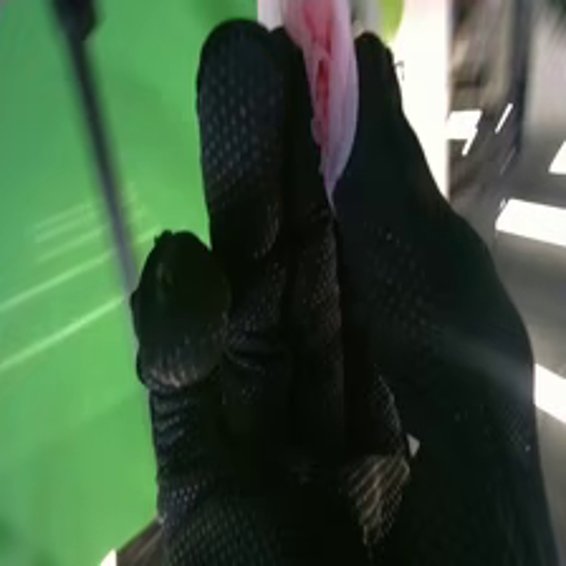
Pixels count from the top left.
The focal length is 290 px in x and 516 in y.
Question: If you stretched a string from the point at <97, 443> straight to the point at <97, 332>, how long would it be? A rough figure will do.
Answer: It comes to 24 cm.

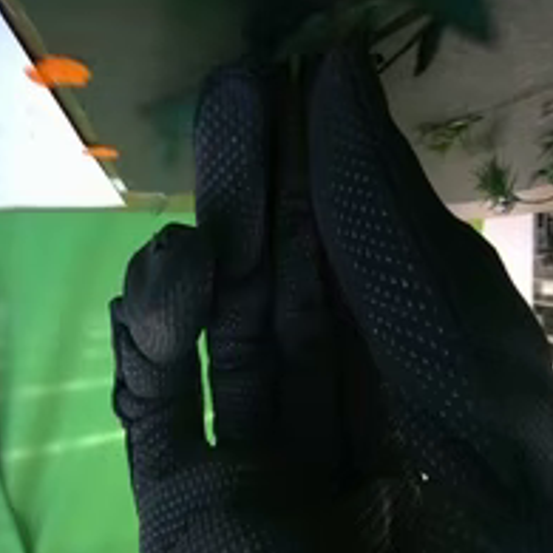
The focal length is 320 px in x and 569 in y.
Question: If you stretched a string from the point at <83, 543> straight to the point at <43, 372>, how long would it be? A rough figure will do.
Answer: It comes to 37 cm.

